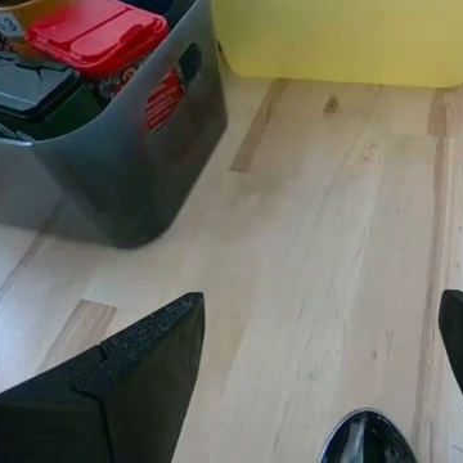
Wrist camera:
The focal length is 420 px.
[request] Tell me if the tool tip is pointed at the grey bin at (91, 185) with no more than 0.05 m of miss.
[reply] no
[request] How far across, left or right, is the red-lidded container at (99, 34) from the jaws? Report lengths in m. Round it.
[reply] The arm's lateral step to align the jaws with the red-lidded container is 0.09 m left.
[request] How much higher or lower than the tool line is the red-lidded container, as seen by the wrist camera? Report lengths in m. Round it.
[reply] In the gripper frame, the vertical correction needed to align with the red-lidded container is 0.08 m up.
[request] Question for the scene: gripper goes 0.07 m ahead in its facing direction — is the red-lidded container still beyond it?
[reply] yes
